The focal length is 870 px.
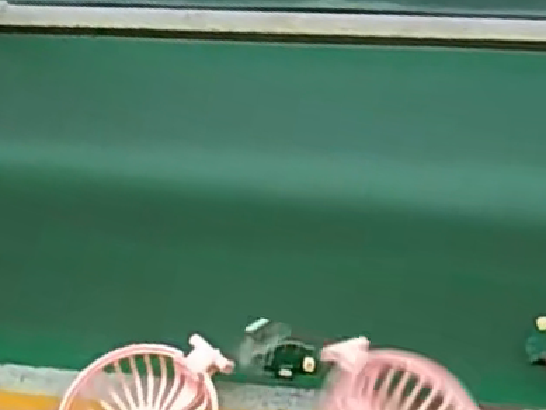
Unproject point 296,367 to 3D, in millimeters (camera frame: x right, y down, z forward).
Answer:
(15, 102, 553)

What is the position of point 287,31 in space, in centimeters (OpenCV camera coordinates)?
(1.4, -16.6, 82.5)

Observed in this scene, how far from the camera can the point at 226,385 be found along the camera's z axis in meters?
0.55

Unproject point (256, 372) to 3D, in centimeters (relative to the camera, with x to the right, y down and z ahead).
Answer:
(-1.0, 10.5, 55.3)

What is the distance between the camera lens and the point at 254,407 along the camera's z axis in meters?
0.54

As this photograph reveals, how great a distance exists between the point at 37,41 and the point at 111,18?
0.08m

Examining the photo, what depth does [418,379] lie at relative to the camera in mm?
501

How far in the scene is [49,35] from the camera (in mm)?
880

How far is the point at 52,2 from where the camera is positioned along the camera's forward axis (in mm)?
920

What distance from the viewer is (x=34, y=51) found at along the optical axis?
86.6 centimetres

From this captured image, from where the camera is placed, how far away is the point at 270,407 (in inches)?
21.15

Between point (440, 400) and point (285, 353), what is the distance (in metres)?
0.11

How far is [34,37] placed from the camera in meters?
0.87

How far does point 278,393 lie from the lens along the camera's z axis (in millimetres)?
544
